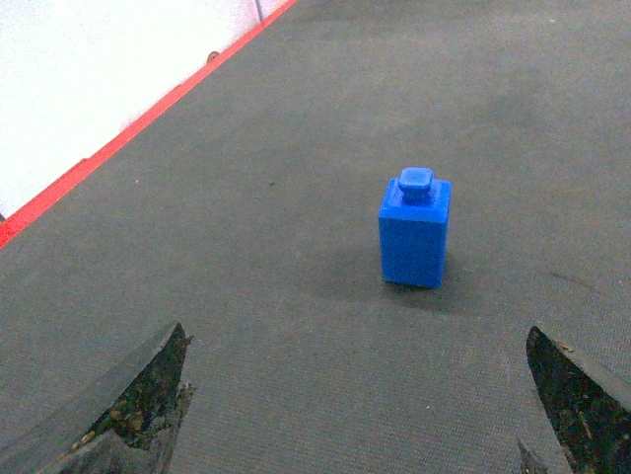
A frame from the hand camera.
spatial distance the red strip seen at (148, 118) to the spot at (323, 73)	313mm
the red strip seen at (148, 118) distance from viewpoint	670mm
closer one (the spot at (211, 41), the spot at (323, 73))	the spot at (323, 73)
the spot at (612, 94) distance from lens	506mm
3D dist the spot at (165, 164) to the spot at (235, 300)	288mm
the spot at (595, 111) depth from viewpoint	480mm
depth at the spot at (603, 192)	371mm
